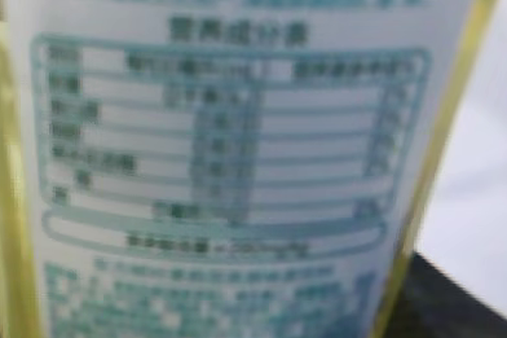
The gripper needs to line up with the bottle at 228,3; what side-to-side move does that take (centimetres)? Answer in a sentence.
The side offset from the fingertips to the bottle at 228,3 works out to 0.3 cm to the right.
Vertically, in the tool's frame, how far is it from the tool tip's line to the bottle at 228,3 (centimetres)? Answer in a sentence.
In the end effector frame, the vertical misalignment between the approach axis and the bottle at 228,3 is 5.8 cm up.
Depth reading at the bottle at 228,3 (centimetres)? Answer in a sentence.
The camera's distance to the bottle at 228,3 comes out to 5.2 cm.
